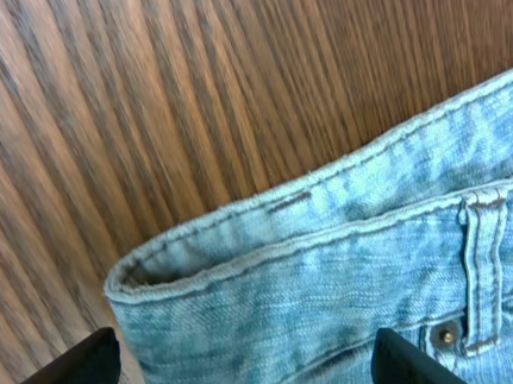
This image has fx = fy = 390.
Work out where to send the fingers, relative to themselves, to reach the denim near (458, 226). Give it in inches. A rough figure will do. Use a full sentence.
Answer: Measured from the fingertips in the gripper frame, the denim near (458, 226) lies 2 in right, 1 in up and 1 in forward.
